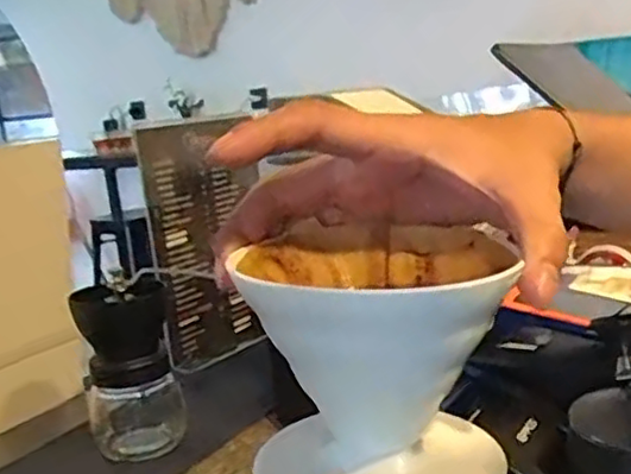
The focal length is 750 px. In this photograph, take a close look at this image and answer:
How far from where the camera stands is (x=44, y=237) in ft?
3.99

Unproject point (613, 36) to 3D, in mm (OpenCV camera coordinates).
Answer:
(941, -631, 2362)

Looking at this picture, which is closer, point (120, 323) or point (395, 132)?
point (395, 132)

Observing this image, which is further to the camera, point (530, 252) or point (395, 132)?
point (395, 132)

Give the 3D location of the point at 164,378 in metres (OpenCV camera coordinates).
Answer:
(-0.144, 0.136, 0.721)

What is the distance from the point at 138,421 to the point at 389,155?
1.786 feet

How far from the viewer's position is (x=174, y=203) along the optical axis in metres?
0.94

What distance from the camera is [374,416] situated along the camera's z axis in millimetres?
274

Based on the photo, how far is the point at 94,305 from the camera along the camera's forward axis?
69.4 cm

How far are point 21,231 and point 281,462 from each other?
0.97 m

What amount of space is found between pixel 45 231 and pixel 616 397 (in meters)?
0.99

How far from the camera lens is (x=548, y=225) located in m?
0.28

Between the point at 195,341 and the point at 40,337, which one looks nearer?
the point at 195,341

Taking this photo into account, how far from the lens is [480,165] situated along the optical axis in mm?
299

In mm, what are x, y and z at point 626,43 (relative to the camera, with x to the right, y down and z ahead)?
(999, -619, 2397)

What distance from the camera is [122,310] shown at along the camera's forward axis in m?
0.70

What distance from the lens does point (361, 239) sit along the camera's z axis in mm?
348

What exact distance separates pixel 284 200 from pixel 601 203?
15.8 centimetres

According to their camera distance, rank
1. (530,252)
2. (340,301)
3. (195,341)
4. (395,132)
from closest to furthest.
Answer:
1. (340,301)
2. (530,252)
3. (395,132)
4. (195,341)

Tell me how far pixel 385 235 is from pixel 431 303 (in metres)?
0.11

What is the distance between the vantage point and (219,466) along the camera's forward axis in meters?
0.68

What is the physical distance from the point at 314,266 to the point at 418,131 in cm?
7.6

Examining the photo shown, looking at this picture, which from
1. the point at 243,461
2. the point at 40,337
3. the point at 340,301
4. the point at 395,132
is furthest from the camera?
the point at 40,337
